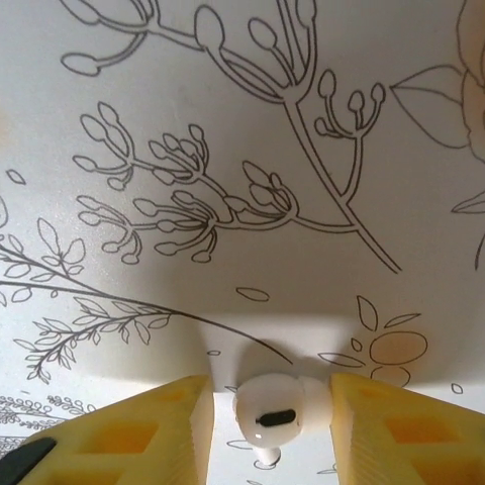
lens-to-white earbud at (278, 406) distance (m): 0.089
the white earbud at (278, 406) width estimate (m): 0.021
